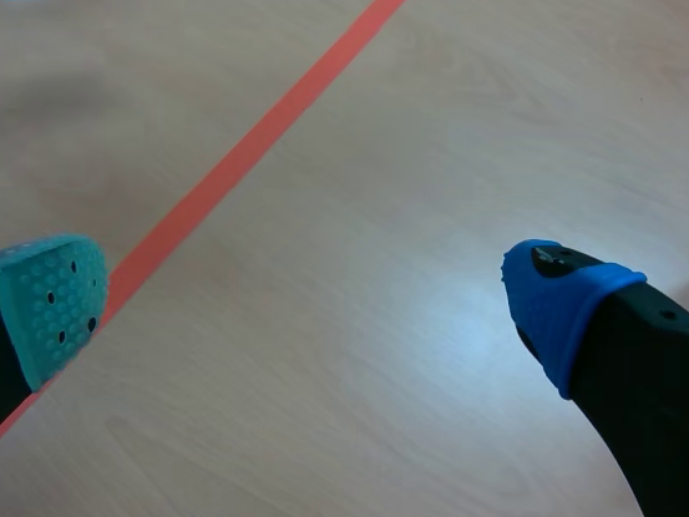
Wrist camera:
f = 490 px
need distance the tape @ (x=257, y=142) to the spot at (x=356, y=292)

127 mm

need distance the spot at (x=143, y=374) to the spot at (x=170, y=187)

120 mm

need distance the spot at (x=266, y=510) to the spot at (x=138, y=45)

333 mm

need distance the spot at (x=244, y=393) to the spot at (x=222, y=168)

148 mm

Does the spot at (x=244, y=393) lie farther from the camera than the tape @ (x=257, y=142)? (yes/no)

no

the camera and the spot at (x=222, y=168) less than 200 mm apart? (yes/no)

no

